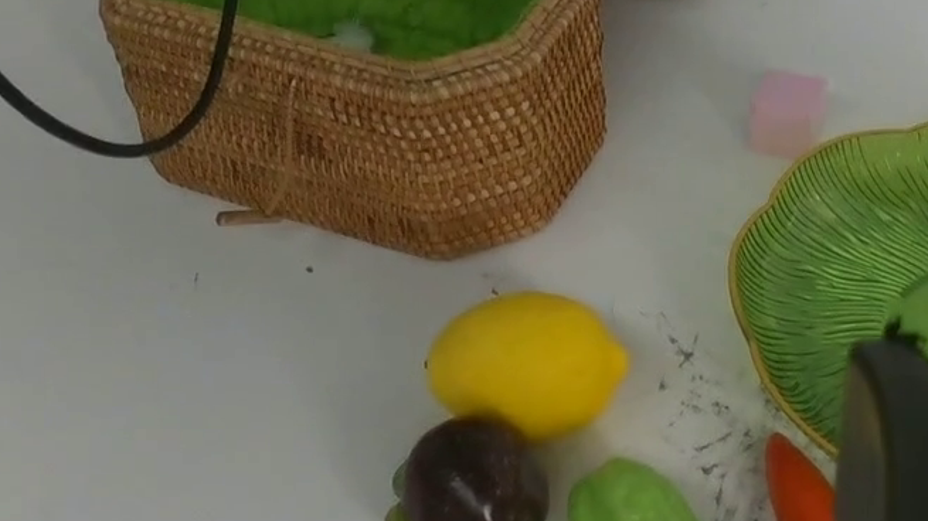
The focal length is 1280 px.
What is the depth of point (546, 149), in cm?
65.9
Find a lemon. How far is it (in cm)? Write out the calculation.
Position in the image: (527, 364)
Edge pixels: (441, 332), (613, 392)
Span in pixels = √((613 − 441)² + (392 − 332)²) = 182 px
True span ≈ 8.2 cm
Depth = focal length × true span ÷ span in pixels = 1280 × 8.2 ÷ 182 = 57.7 cm
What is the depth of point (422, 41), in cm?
74.8
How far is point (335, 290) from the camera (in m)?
0.68
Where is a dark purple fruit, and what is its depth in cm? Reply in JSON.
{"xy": [471, 484], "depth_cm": 51.3}
